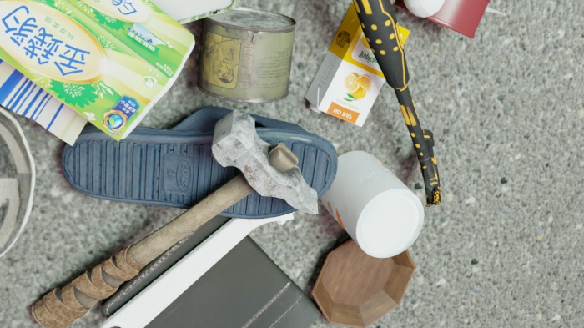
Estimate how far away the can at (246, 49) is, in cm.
74.0
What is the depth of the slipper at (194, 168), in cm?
76.5
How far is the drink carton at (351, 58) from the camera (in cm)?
82.1
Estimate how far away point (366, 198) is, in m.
0.80
